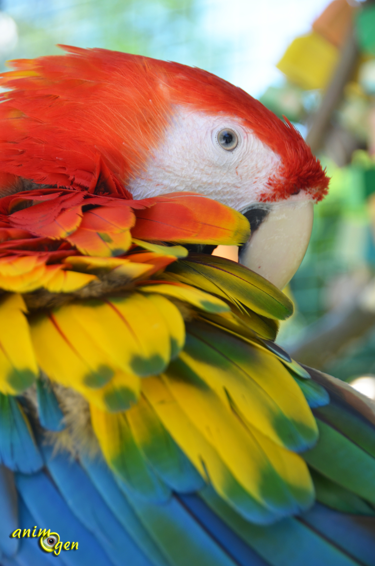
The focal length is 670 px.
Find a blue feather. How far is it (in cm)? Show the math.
Pixel: (48, 407)
Endpoints: (39, 379), (55, 431)
Span in the image = √((55 − 39)² + (431 − 379)²) = 54 px
Real span ≈ 2.7 cm
Depth = focal length × real span ÷ span in the image = 670 × 2.7 ÷ 54 = 33.5 cm
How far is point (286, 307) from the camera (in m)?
0.404
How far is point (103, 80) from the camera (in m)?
0.494
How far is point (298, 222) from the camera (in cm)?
49.8
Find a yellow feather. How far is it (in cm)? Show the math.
Pixel: (238, 446)
Endpoints: (168, 368), (300, 508)
Span in the image = √((300 − 168)² + (508 − 368)²) = 192 px
Real span ≈ 9.5 cm
Depth = focal length × real span ÷ span in the image = 670 × 9.5 ÷ 192 = 33.2 cm
